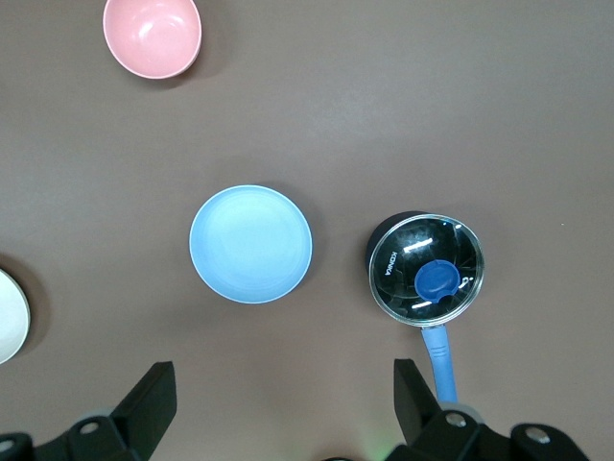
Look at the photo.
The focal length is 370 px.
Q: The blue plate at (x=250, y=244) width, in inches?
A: about 8in
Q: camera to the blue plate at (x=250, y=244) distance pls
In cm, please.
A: about 62cm
